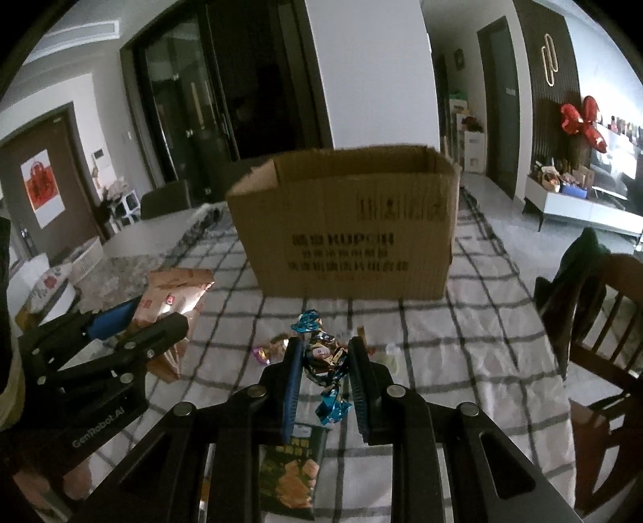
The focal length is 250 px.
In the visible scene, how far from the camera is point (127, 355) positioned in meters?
0.086

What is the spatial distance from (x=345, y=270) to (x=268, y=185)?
17.1 cm

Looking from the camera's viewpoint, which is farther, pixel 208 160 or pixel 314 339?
pixel 208 160

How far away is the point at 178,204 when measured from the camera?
83.1 cm

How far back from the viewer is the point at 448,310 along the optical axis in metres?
0.260

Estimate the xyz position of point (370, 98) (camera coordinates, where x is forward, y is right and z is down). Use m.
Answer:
(1.042, 0.238, -0.938)

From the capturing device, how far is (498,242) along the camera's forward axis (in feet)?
1.095

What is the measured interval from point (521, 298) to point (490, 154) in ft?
11.086

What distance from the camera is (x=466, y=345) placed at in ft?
0.717

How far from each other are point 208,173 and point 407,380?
6.470 feet

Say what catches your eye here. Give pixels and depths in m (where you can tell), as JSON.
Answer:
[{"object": "wooden chair", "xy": [604, 367]}, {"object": "dark green snack bag", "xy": [293, 470], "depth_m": 0.148}, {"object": "biscuit packet", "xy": [173, 298], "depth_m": 0.143}]

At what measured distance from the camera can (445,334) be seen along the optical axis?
0.236 metres

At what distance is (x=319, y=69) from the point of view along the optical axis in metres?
0.975

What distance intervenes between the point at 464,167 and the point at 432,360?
138.57 inches

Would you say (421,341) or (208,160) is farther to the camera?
(208,160)

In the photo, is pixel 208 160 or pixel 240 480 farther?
pixel 208 160

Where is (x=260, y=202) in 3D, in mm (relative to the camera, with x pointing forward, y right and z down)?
(233, -65, -74)

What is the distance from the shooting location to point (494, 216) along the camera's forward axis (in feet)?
5.932
